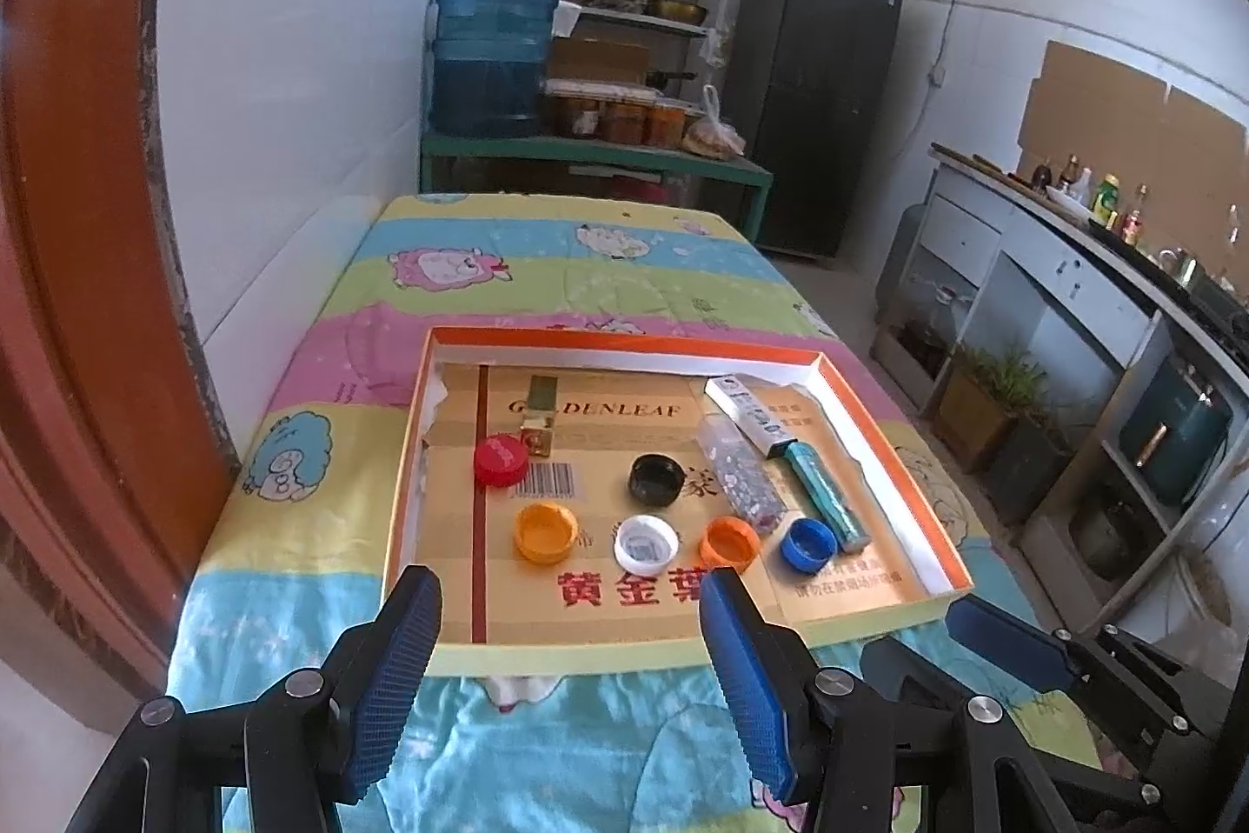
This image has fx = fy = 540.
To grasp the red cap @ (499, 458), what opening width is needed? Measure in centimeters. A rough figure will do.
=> 3
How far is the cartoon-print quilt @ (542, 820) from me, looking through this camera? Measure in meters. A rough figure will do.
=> 0.17
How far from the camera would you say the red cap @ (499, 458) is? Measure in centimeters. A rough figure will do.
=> 28
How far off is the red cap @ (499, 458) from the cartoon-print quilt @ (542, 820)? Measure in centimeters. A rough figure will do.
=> 18
